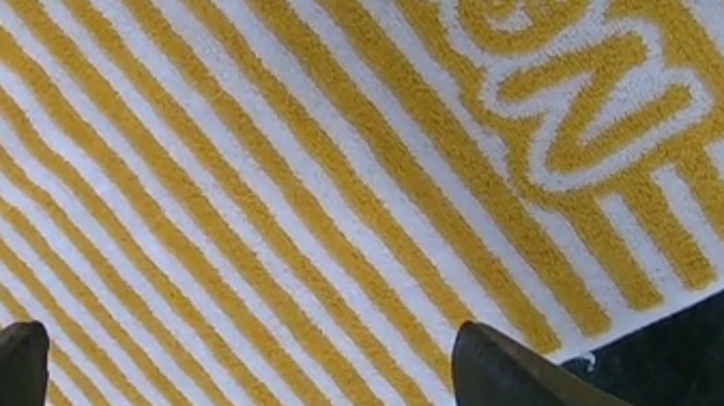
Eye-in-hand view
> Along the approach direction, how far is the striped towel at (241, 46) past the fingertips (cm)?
11.7
